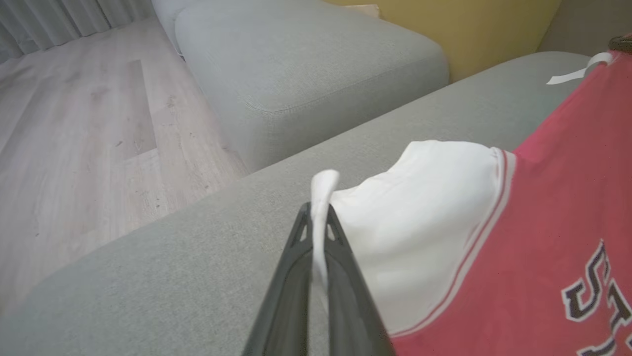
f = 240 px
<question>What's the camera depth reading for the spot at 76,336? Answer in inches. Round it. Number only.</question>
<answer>8</answer>
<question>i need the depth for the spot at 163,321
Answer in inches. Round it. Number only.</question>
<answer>8</answer>
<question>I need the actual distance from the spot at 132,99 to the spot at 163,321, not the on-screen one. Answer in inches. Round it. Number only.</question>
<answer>60</answer>
